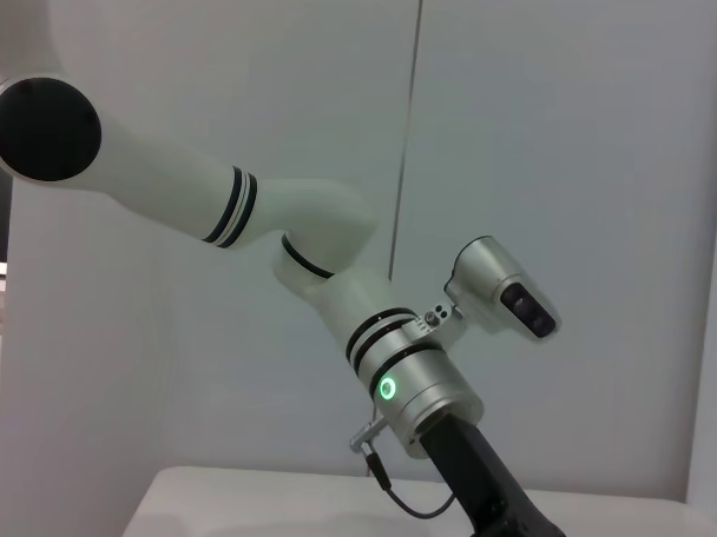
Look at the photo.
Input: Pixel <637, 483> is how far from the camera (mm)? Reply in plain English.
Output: Pixel <637, 483> lies at roughly 793 mm from the camera.
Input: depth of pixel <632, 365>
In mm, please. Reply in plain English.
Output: The photo places pixel <632, 365> at a depth of 785 mm.
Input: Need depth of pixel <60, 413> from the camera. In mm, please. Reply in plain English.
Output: The photo places pixel <60, 413> at a depth of 728 mm.
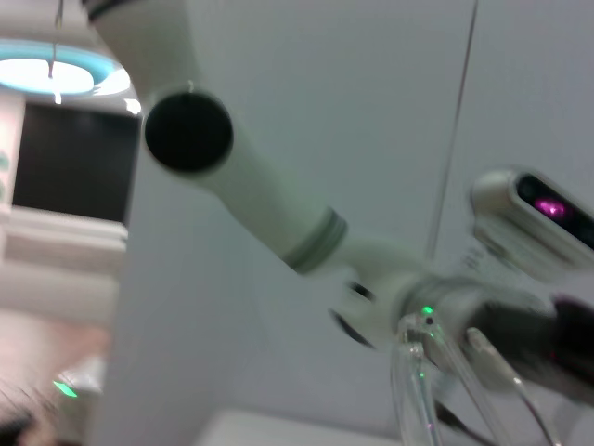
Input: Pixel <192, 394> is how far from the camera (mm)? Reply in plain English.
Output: Pixel <192, 394> lies at roughly 712 mm from the camera.
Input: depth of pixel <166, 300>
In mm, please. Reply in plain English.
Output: The photo places pixel <166, 300> at a depth of 708 mm.
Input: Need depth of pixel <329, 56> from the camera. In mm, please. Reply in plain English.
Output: The photo places pixel <329, 56> at a depth of 684 mm.
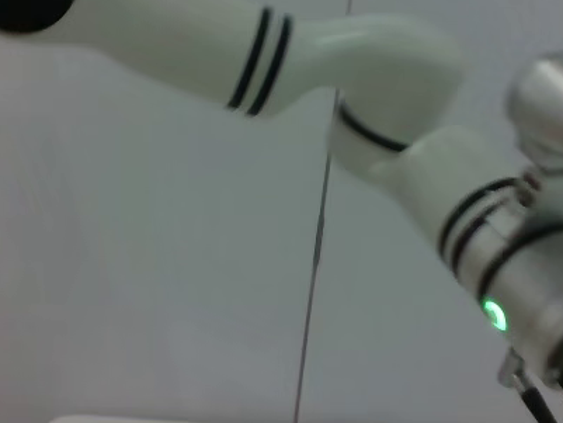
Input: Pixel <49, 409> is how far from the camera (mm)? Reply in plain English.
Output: Pixel <49, 409> lies at roughly 753 mm from the camera.
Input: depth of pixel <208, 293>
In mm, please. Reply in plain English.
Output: The photo places pixel <208, 293> at a depth of 760 mm.
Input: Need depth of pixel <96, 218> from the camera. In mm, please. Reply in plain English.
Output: The photo places pixel <96, 218> at a depth of 742 mm.
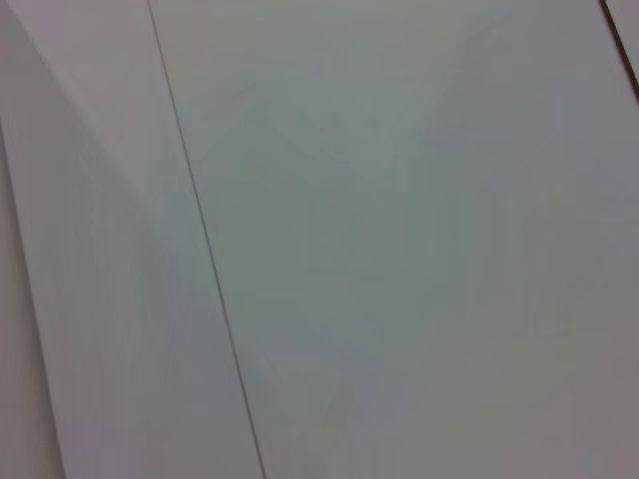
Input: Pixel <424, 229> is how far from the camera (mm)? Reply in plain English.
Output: Pixel <424, 229> lies at roughly 391 mm from the camera.
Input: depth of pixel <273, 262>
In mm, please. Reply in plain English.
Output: The photo places pixel <273, 262> at a depth of 478 mm.
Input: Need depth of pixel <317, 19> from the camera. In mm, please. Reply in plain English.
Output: The photo places pixel <317, 19> at a depth of 451 mm.
